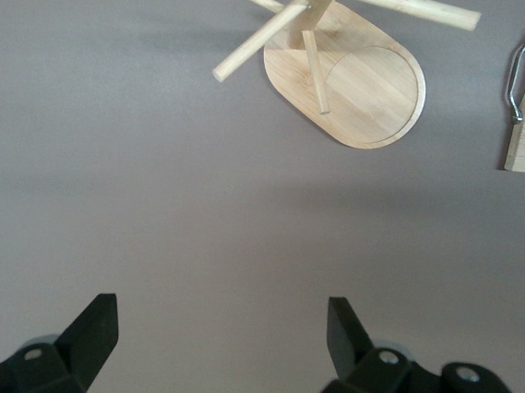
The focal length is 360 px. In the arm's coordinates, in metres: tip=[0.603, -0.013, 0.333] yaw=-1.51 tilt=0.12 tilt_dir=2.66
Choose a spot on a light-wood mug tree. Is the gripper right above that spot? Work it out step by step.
Light-wood mug tree: at (354, 80)
Going straight down, the gripper lands at: (253, 178)
Offset right in the image ≈ 0.131 m
Offset up in the image ≈ 0.127 m
Image right, in the arm's axes = (cos(yaw), sin(yaw)) = (cos(-1.51), sin(-1.51)) = (0.061, -0.998)
Image up, in the arm's axes = (-sin(yaw), cos(yaw)) = (0.998, 0.061)
Move = offset right × image right + offset up × image up = 0.131 × (0.061, -0.998) + 0.127 × (0.998, 0.061) = (0.135, -0.123) m
Target = tip + move = (0.603, -0.013) + (0.135, -0.123) = (0.738, -0.136) m
Length of the move = √(0.135² + (-0.123)²) = 0.183 m
Lined up (within 0.02 m)? 0.183 ≥ 0.02, so no
